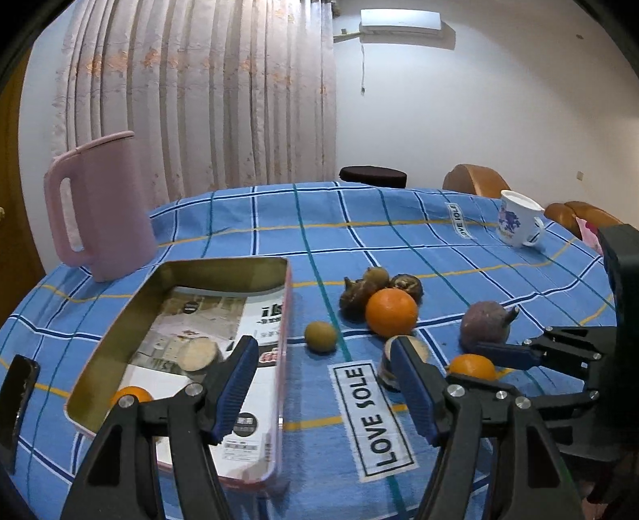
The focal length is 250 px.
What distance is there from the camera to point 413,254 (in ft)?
1.132

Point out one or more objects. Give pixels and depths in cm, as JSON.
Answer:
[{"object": "pink tin", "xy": [282, 320], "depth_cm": 16.5}]

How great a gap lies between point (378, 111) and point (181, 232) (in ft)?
8.226

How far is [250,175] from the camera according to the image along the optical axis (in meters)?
1.386

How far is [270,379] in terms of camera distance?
16.8 cm

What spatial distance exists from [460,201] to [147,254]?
60.3 cm

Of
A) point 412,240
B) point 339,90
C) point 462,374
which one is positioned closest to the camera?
point 462,374

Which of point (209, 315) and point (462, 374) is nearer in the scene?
point (462, 374)

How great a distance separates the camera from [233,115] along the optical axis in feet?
3.885

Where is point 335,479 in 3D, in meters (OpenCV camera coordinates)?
(0.009, 0.127, 0.103)

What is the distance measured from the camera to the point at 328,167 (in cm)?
244.7

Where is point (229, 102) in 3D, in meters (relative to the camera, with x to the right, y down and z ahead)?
(-0.508, -0.898, 1.141)

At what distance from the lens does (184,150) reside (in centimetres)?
101.5

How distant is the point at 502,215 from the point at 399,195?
22.7cm

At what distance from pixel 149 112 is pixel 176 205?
0.718 meters

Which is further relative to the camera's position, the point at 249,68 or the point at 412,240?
the point at 249,68

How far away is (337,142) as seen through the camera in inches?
98.01

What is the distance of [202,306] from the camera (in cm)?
24.0
